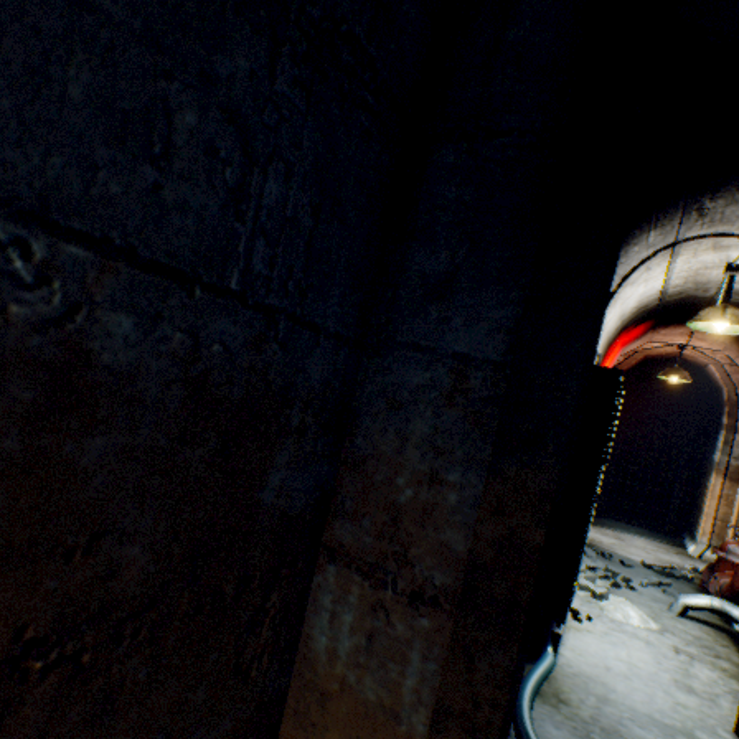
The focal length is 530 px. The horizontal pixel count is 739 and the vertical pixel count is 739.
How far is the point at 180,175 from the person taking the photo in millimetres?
443

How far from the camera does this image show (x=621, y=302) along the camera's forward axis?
474 centimetres

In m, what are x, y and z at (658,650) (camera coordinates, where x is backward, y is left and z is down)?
(-4.25, -2.20, 2.17)

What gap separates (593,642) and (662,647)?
695 mm

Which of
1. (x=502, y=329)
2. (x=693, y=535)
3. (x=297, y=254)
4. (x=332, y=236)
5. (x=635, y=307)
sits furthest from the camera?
(x=693, y=535)

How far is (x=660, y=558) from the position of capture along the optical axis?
7.78m

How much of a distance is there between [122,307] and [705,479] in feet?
35.7

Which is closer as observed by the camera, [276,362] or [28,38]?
[28,38]

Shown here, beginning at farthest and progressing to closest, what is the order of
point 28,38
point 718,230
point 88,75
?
1. point 718,230
2. point 88,75
3. point 28,38

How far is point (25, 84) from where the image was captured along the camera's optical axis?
0.32m

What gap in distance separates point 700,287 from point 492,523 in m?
5.47

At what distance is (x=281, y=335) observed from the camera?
618mm

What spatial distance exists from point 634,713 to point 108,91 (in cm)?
394

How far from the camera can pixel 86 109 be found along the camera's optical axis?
14.1 inches

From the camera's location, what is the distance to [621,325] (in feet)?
18.7

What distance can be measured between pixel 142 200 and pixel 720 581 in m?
6.85

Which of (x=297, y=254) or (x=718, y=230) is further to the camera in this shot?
(x=718, y=230)

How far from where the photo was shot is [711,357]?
27.4 feet

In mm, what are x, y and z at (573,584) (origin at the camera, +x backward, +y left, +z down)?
(-3660, -1347, 1448)

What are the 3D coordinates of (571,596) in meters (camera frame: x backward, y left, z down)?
(-3.73, -1.36, 1.55)

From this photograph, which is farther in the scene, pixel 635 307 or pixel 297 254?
pixel 635 307

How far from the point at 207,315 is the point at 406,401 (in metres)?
0.37

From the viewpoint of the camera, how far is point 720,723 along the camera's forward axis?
10.9 ft
